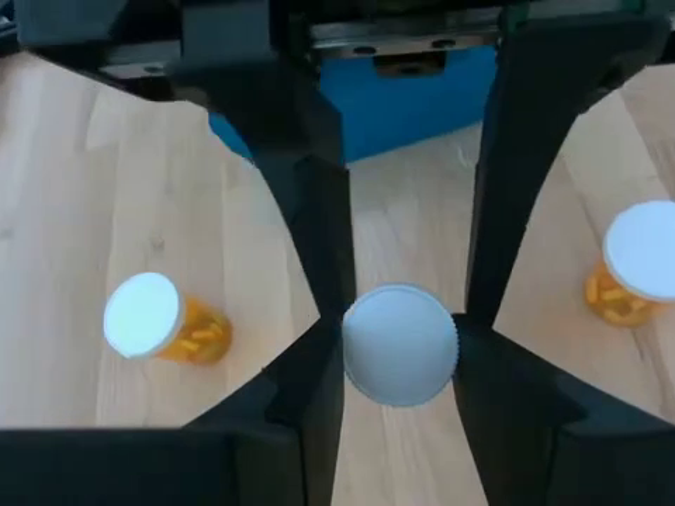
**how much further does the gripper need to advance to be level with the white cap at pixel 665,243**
The white cap at pixel 665,243 is 8.6 centimetres ahead.

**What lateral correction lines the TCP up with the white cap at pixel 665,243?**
Probably 12.0 centimetres to the right.

